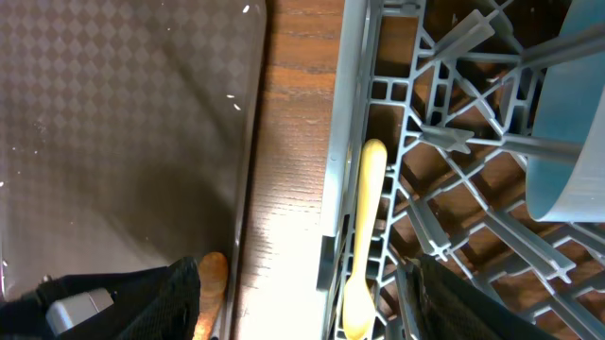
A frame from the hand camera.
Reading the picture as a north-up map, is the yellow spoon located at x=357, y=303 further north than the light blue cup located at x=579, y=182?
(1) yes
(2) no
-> 2
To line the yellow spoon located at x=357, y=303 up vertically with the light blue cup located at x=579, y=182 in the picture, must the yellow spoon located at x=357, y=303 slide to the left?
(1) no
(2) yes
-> 1
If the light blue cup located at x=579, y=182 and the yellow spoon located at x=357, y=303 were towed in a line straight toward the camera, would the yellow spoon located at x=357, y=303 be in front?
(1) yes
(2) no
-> 2
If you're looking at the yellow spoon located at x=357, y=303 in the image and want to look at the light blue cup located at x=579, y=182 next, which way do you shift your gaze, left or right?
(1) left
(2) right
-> 2
